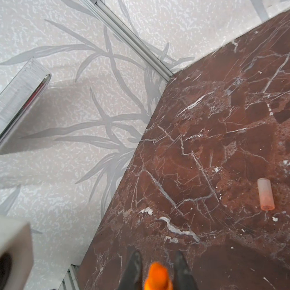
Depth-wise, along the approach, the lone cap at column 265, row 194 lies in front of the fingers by 0.133m.
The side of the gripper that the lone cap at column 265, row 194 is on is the right.
